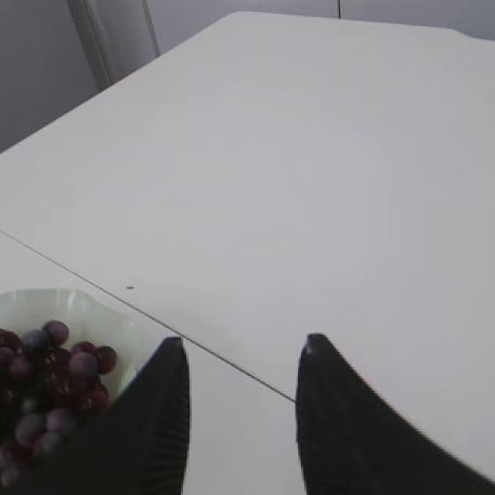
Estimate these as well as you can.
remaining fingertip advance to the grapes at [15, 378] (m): 0.183
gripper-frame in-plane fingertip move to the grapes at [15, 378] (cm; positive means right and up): [-14.2, -15.2]
